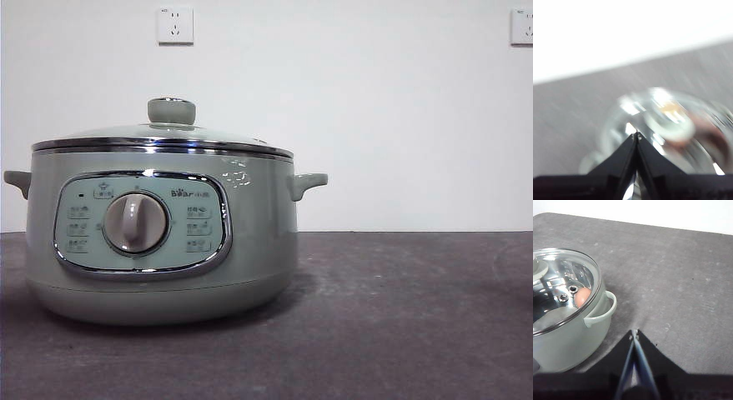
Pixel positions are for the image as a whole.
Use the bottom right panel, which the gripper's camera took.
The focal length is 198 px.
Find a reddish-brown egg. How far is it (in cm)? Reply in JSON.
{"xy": [581, 297], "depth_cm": 41.5}
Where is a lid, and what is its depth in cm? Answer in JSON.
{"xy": [543, 288], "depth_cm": 42.7}
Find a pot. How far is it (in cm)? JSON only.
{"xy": [556, 341], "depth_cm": 30.1}
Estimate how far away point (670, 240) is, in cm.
70.6
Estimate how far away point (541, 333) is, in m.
0.281
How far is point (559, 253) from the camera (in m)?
0.423
